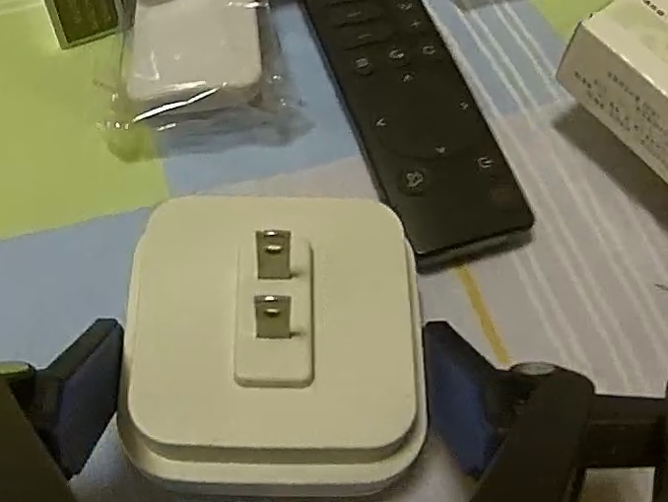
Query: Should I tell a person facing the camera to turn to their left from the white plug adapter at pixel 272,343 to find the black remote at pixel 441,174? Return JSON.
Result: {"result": "yes"}
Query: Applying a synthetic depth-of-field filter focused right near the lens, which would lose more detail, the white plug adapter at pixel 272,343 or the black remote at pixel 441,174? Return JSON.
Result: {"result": "the black remote"}
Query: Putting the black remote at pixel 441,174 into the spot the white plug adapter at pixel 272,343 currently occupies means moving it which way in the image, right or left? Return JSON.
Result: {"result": "left"}
